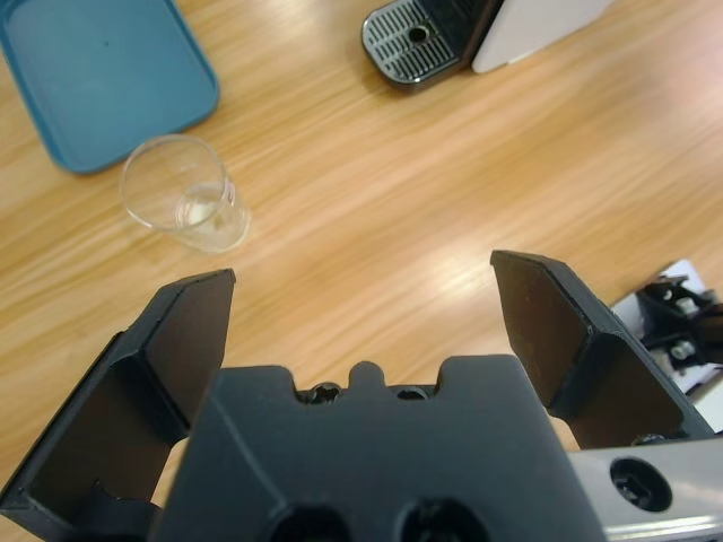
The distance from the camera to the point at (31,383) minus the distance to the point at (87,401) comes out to 9 inches.
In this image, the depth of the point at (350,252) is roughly 13 inches.
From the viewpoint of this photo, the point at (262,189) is 13 inches away.
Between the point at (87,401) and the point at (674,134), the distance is 21 inches.
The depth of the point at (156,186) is 12 inches.
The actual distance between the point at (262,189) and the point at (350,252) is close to 4 inches.
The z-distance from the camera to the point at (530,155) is 14 inches.
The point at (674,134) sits 14 inches from the camera.
